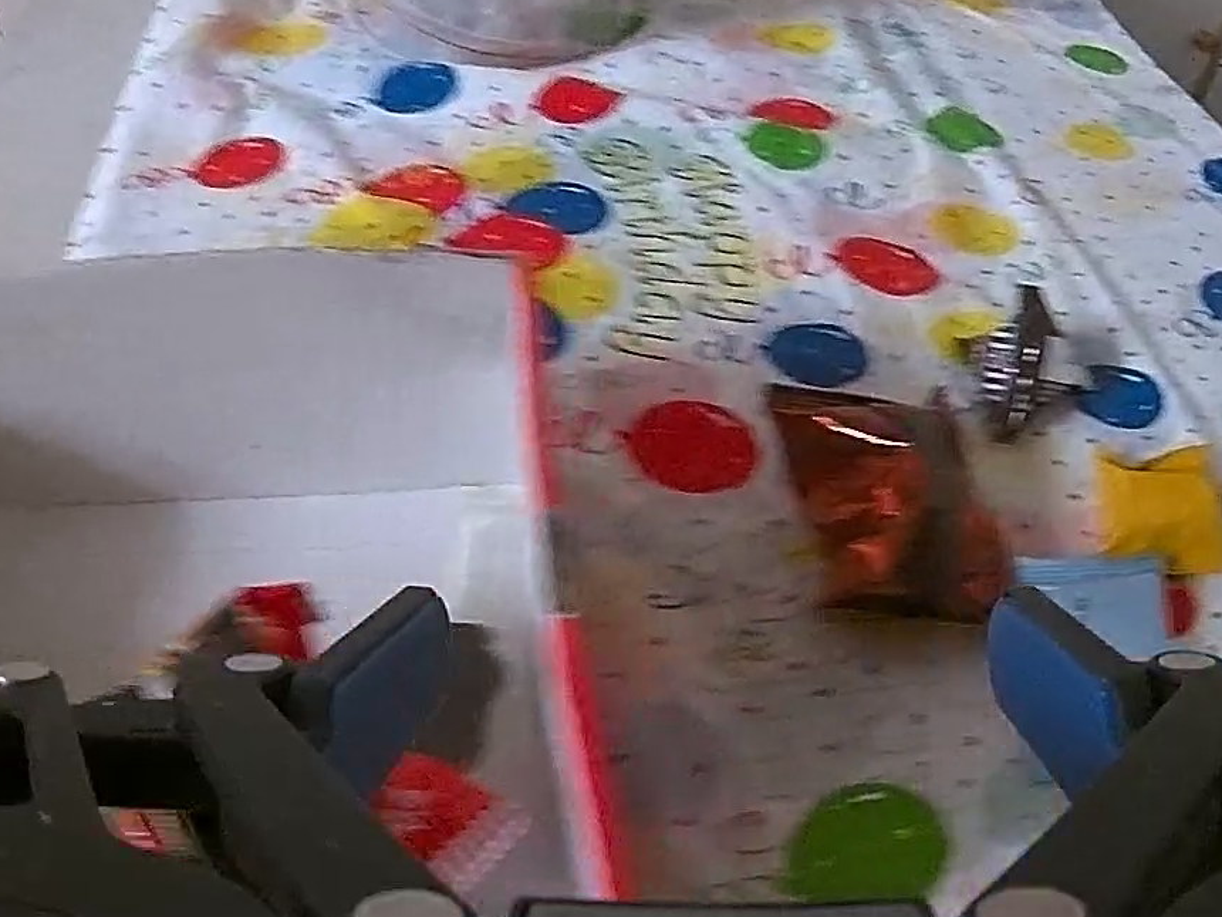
Which direction, left or right as seen in the image, should the light blue packet at (1090, 583) be nudged to get it farther from the red packet at (436, 802)?
Right

Someone behind the camera is looking at the dark wrapped sweet at (1025, 371). Which way should they turn their head to see the red packet at (436, 802), left or right?
Left

Assuming they are the same real size, which would fill less of this camera's frame, the dark wrapped sweet at (1025, 371) or the red packet at (436, 802)?
The dark wrapped sweet

Reading the picture like a line of English text, which of the orange foil packet at (883, 525) or the light blue packet at (1090, 583) would you reach first?
The orange foil packet

Imagine arms parked at each side of the frame. Which arm, right or left, would need to stretch more to reach the white cardboard box at (164, 398)?
Right

